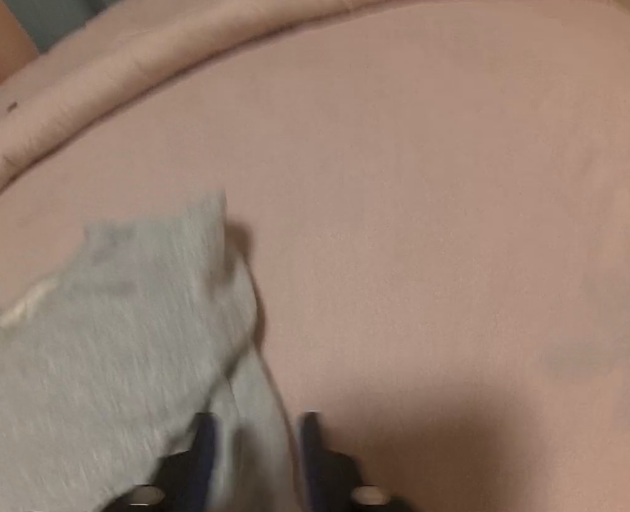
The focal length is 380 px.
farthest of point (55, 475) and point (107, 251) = point (107, 251)
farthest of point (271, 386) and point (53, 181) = point (53, 181)
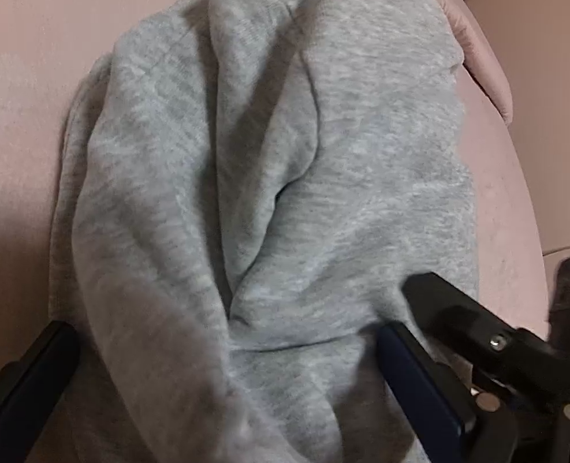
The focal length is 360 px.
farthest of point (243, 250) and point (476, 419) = point (243, 250)
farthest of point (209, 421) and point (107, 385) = point (107, 385)
